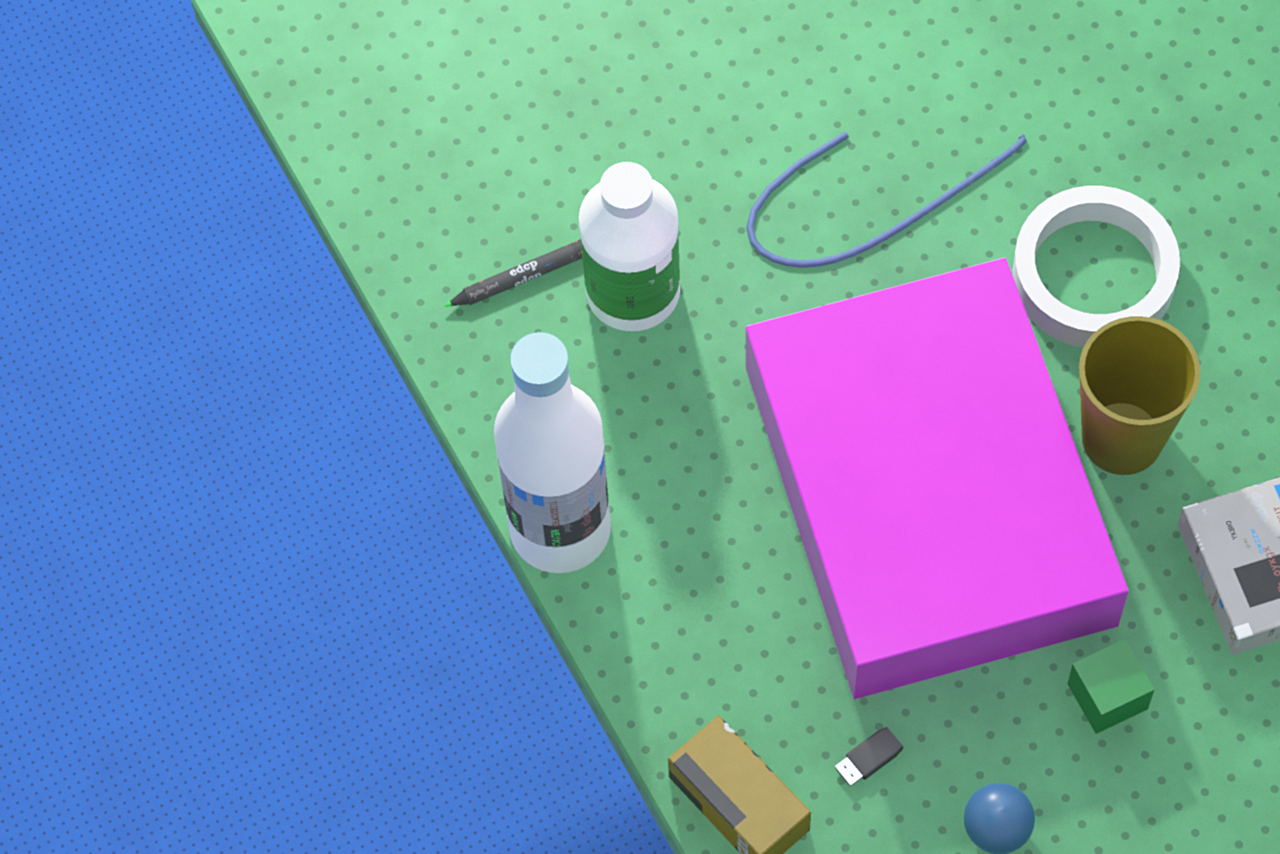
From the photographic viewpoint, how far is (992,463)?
1929 mm

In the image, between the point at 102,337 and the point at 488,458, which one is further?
the point at 102,337

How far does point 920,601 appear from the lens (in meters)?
1.896

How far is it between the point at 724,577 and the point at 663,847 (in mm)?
768

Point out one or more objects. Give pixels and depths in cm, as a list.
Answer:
- box [933, 478]: 192.6 cm
- plug [869, 756]: 191.2 cm

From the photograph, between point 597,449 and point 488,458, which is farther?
point 488,458

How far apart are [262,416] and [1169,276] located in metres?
1.063

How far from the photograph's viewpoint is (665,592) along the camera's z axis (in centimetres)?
196.4

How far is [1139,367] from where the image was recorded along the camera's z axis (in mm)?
1965

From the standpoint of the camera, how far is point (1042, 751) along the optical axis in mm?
1918

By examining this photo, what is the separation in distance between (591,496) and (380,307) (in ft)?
0.758

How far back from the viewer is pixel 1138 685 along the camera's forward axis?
74.67 inches

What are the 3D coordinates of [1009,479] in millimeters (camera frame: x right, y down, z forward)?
(212, 30, 1925)

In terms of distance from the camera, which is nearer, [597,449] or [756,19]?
[597,449]

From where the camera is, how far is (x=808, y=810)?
1870mm

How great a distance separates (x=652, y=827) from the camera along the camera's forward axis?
2.700 meters

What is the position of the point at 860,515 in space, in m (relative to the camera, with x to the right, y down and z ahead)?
(0.126, 0.051, 1.918)

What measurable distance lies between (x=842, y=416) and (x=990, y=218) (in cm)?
19.4
